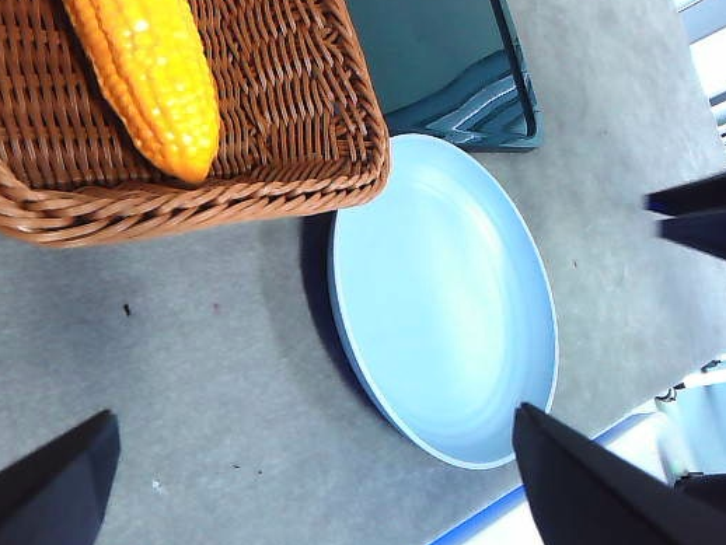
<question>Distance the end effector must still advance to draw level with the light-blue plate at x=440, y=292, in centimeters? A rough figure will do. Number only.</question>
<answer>27</answer>
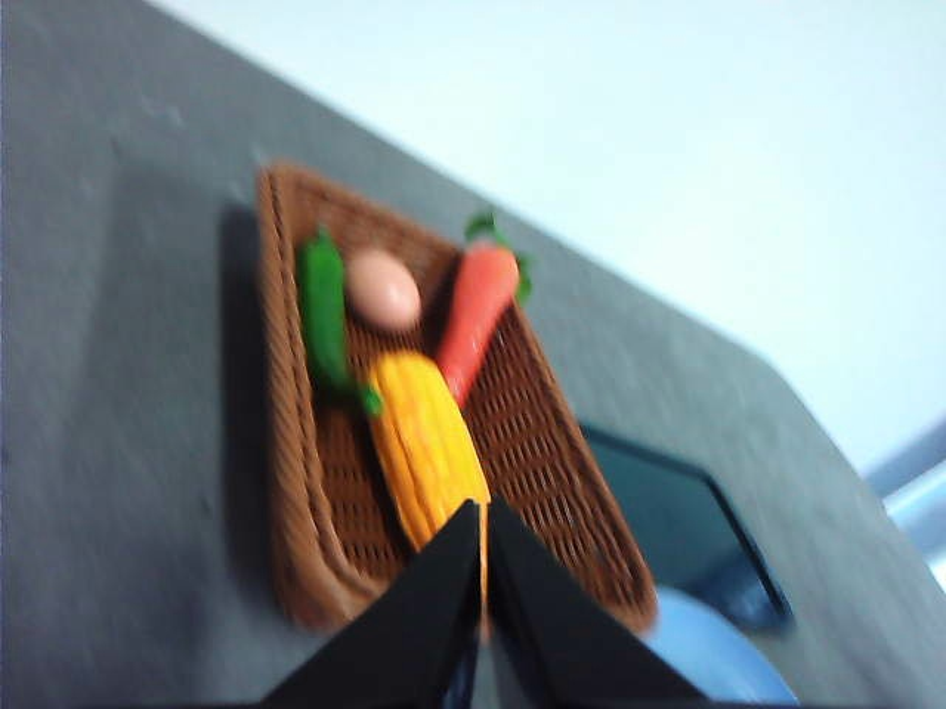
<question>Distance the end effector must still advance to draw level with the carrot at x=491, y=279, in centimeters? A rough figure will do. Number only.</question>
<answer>34</answer>
